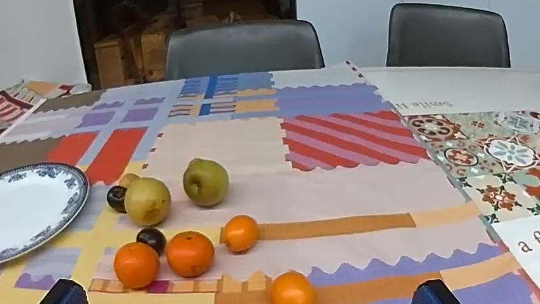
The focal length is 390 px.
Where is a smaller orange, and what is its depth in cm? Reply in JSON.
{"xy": [238, 234], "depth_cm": 34.3}
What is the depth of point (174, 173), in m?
0.489
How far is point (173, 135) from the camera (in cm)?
59.3
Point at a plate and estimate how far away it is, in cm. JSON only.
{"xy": [19, 208], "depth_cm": 43.0}
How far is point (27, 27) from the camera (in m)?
1.627
